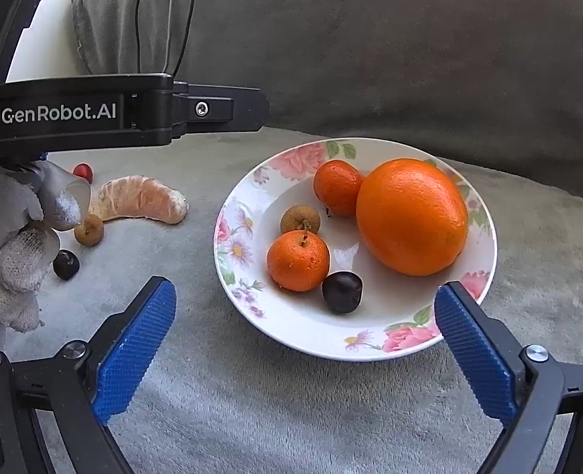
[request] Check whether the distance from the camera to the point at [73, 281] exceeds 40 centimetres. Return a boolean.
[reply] False
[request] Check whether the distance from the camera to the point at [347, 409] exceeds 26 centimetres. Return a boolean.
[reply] False
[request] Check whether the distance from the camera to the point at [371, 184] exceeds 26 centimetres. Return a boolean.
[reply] False
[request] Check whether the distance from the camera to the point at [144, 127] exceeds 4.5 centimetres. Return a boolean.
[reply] True
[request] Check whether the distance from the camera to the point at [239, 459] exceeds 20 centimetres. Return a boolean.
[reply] False
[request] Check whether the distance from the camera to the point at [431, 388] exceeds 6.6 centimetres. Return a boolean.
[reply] True
